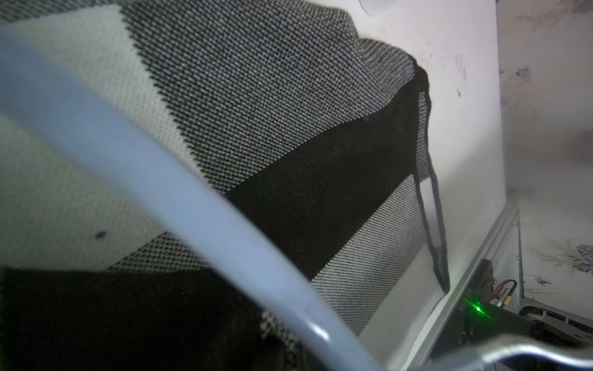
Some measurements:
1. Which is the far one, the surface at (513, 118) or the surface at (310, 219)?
surface at (513, 118)
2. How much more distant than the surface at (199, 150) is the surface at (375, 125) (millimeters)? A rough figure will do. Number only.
52
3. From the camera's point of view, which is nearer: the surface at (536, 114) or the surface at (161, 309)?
surface at (161, 309)
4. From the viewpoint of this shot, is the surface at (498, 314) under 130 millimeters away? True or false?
false
